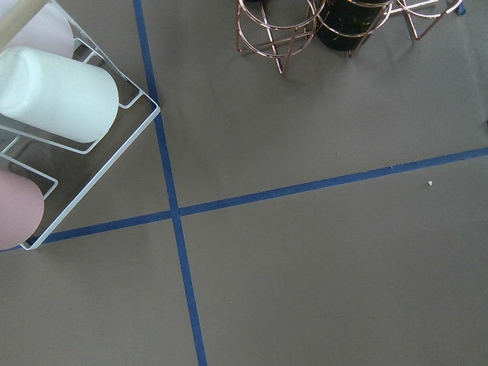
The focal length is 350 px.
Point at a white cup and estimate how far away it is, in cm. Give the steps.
Pixel: (65, 97)
Edge pixels: (44, 130), (66, 57)
Size in the image = √((66 - 44)² + (130 - 57)²) = 76 px
Actual size ≈ 6.4 cm
Depth = focal length · actual size / size in the image = 350 · 6.4 / 76 = 29.5 cm
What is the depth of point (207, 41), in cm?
44.0
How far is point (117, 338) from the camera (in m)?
0.41
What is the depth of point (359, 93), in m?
0.44
